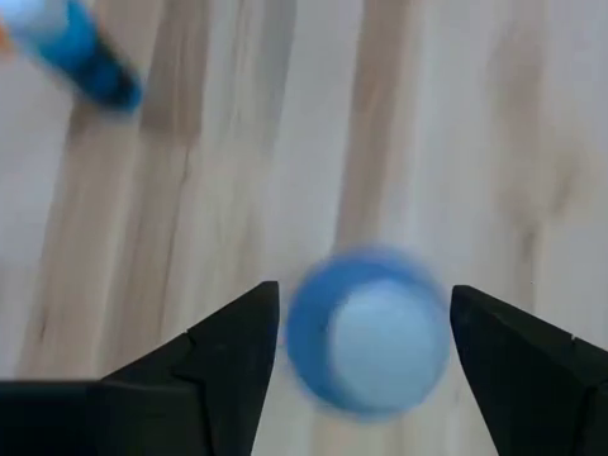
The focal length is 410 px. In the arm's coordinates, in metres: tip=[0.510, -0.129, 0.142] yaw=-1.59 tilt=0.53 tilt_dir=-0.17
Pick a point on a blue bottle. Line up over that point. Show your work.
Blue bottle: at (365, 331)
Spot straight below the gripper: (367, 299)
Offset right in the picture ≈ -0.003 m
Offset up in the picture ≈ -0.007 m
Picture right, in the arm's axes = (cos(yaw), sin(yaw)) = (cos(-1.59), sin(-1.59)) = (-0.019, -1.000)
Picture up, in the arm's axes = (-sin(yaw), cos(yaw)) = (1.000, -0.019)
Move = offset right × picture right + offset up × picture up = -0.003 × (-0.019, -1.000) + (-0.007) × (1.000, -0.019) = (-0.007, 0.003) m
New position = tip + move = (0.510, -0.129) + (-0.007, 0.003) = (0.503, -0.126) m
Length of the move = √((-0.007)² + 0.003²) = 0.008 m
Already lined up (within 0.02 m)? 0.008 < 0.02, so yes
